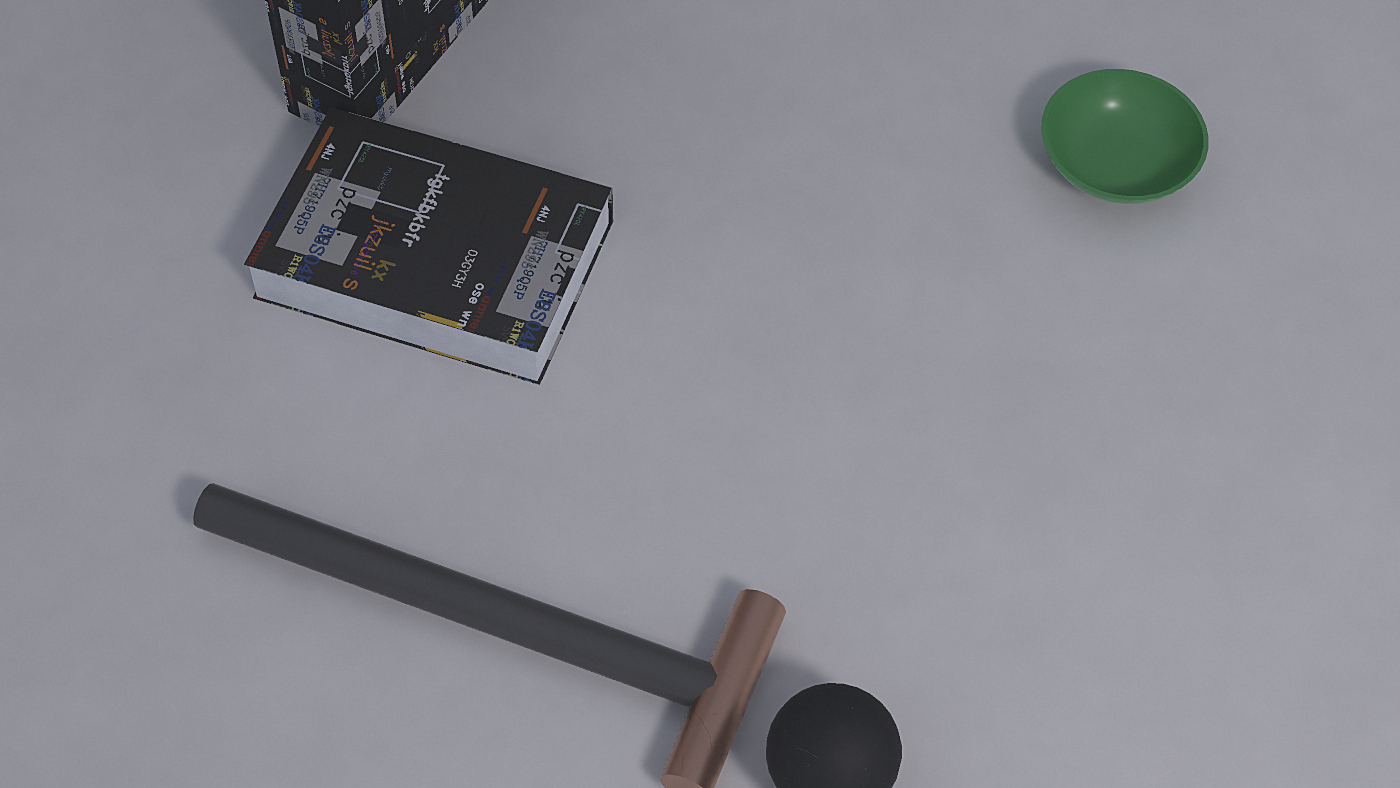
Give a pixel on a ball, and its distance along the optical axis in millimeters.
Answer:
(833, 740), 1086 millimeters

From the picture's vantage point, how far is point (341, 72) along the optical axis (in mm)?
1297

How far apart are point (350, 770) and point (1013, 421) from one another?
407 mm

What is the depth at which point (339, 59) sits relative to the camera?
50.70 inches

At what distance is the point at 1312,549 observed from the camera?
48.08 inches

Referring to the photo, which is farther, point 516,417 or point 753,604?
point 516,417

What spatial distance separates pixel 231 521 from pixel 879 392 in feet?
1.182

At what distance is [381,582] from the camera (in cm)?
117.7

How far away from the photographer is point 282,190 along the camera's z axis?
1.335 m

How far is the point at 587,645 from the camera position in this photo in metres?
1.156

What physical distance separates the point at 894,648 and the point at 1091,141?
14.15 inches

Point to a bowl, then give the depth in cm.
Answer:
(1124, 136), 136.4 cm

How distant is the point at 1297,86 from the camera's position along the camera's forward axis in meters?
1.393

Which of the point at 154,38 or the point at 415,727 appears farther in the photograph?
the point at 154,38

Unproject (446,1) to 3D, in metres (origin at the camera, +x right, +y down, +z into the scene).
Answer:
(-0.152, -0.235, 1.362)

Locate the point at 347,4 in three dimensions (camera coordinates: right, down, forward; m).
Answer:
(-0.194, -0.214, 1.253)

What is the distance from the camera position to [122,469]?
1233 millimetres

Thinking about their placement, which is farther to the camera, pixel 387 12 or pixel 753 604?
pixel 387 12

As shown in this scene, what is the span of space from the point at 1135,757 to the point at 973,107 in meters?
0.426
